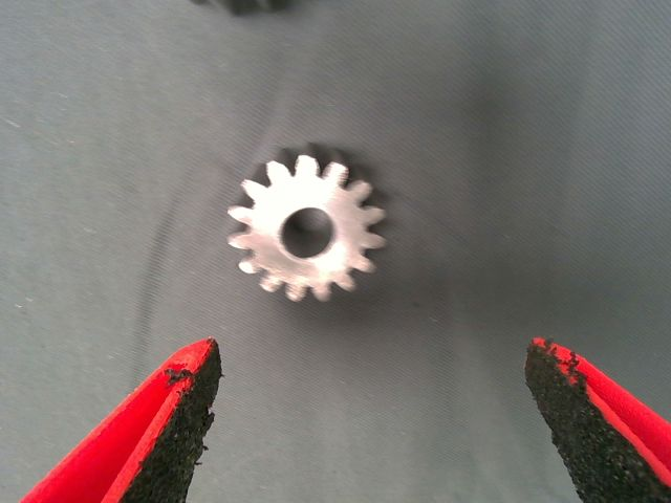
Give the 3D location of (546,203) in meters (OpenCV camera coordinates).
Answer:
(0.069, -0.014, 0.136)

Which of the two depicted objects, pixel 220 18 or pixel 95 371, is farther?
pixel 95 371

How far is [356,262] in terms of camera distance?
4.51 inches

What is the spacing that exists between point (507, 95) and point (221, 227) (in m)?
0.099

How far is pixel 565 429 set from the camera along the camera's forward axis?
8.1cm

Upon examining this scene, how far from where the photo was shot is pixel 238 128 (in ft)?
0.397

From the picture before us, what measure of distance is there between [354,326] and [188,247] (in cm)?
6.5

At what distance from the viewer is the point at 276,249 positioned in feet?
0.366

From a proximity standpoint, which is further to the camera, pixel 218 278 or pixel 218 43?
pixel 218 278

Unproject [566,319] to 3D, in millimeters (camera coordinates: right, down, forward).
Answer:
(86, 28, 153)

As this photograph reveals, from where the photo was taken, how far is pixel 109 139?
0.119m

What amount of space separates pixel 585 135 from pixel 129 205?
14.8 cm

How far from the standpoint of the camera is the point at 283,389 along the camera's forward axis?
0.159 metres

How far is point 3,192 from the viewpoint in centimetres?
12.1

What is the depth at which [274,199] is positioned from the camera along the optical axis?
0.106 m

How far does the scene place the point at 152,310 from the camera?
0.141 m

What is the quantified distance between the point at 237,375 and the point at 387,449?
73mm

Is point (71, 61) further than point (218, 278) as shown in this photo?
No

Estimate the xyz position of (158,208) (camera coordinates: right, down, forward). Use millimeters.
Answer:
(-59, -12, 129)

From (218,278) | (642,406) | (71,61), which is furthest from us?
(218,278)

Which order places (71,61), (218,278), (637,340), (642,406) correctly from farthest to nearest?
(637,340)
(218,278)
(71,61)
(642,406)

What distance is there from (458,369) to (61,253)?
0.490 ft

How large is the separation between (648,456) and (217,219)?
0.392ft
